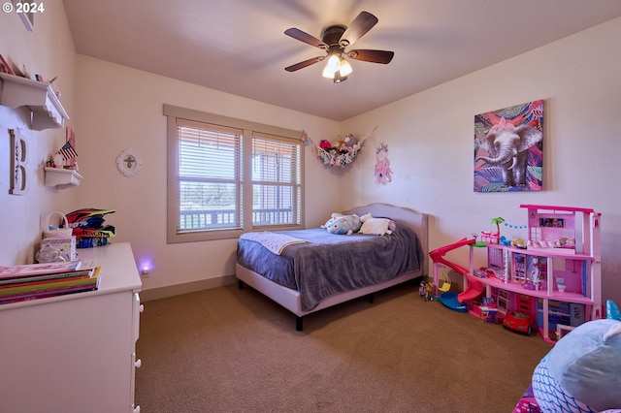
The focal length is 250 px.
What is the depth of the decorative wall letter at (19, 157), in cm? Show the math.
Edges: (17, 128), (18, 195)
Actual span ≈ 30.1 cm
Span in pixels = √((18 − 17)² + (195 − 128)²) = 67 px
Depth = focal length × actual span ÷ span in pixels = 250 × 30.1 ÷ 67 = 112.3 cm
